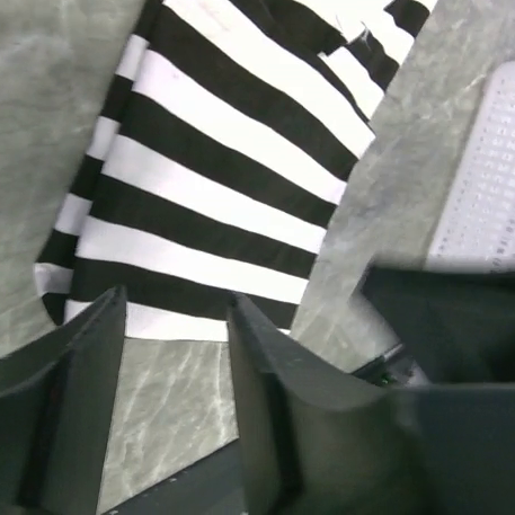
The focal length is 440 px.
what's the side-to-side gap from the fingers to the striped cloth near <231, 136>
Use m. -> Right 0.025 meters
Still short of the striped cloth near <231, 136> after the jaws advance 0.23 meters straight ahead? -> No
